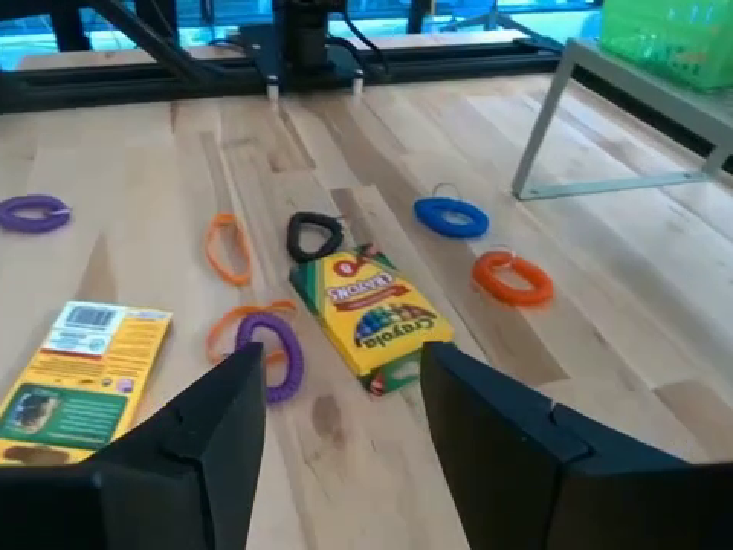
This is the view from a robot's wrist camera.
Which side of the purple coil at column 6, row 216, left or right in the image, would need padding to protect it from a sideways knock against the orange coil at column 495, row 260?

right

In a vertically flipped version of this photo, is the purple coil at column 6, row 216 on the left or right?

left

